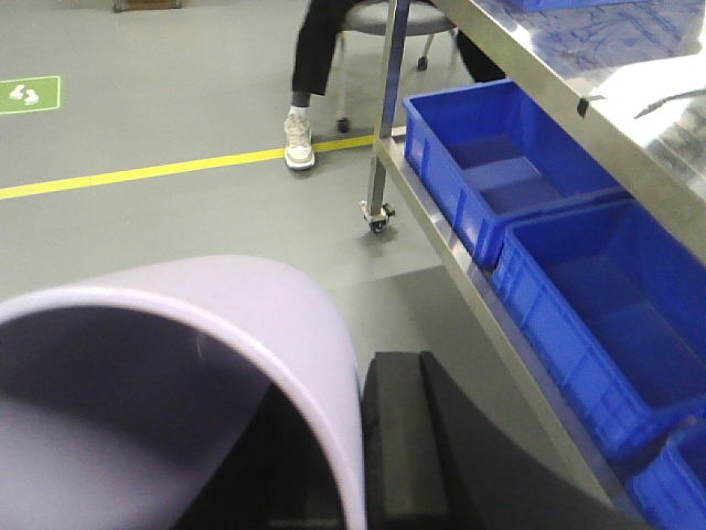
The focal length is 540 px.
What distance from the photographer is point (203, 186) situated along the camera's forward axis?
6.352 ft

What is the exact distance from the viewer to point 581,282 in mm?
1171

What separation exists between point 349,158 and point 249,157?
379 mm

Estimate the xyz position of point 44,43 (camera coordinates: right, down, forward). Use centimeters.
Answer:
(-143.7, -94.0, 258.8)

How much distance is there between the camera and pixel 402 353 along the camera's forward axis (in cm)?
11.3

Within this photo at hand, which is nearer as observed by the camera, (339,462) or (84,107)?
(339,462)

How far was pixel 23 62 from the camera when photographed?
245.6cm

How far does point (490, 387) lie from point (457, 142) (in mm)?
662

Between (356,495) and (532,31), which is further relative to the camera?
(532,31)

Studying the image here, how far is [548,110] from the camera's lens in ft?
2.63

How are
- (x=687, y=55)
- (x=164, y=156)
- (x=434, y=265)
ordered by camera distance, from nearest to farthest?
(x=687, y=55), (x=434, y=265), (x=164, y=156)

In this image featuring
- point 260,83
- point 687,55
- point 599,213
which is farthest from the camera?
point 260,83

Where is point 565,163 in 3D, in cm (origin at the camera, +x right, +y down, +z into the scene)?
(52.6, -19.5, 134.0)

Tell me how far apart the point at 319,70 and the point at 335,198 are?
1.545 ft

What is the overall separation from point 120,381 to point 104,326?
25 millimetres

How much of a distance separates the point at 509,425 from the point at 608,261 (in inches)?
18.74

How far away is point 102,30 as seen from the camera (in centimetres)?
272.6

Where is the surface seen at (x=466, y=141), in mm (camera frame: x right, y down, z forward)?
(319, -281, 1505)

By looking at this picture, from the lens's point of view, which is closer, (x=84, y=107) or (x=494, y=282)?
(x=494, y=282)

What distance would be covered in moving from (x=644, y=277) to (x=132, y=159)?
1706 mm

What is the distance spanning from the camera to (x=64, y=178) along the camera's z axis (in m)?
1.92

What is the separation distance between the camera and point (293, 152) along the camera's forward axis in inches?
78.88

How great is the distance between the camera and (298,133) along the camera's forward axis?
202.5cm
